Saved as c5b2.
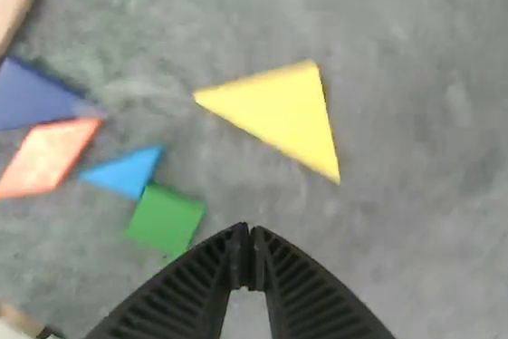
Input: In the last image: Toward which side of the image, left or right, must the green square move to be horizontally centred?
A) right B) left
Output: A)
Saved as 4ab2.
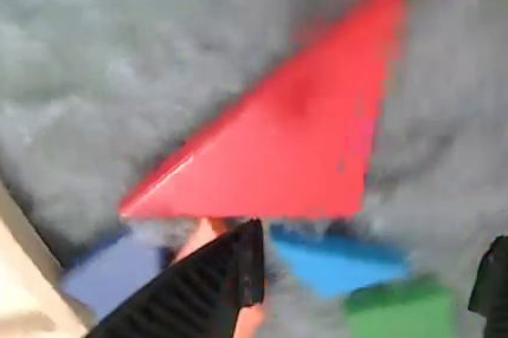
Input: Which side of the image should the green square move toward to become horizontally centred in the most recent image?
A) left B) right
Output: A)
